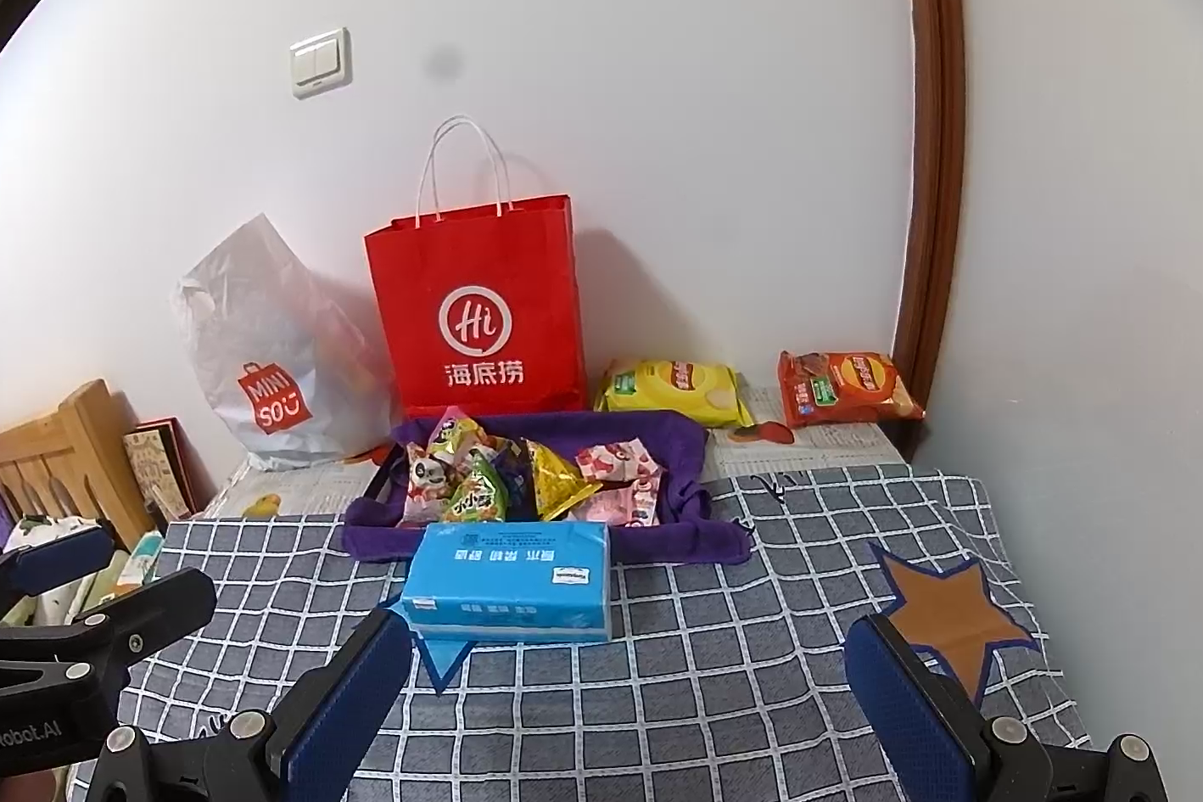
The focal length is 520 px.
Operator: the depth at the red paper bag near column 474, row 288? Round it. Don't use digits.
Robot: fifty-two centimetres
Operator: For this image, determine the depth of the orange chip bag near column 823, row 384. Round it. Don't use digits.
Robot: sixty-four centimetres
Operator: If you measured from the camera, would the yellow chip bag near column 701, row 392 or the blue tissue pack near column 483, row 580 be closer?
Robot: the blue tissue pack
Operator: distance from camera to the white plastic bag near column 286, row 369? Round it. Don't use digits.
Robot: fifty-one centimetres
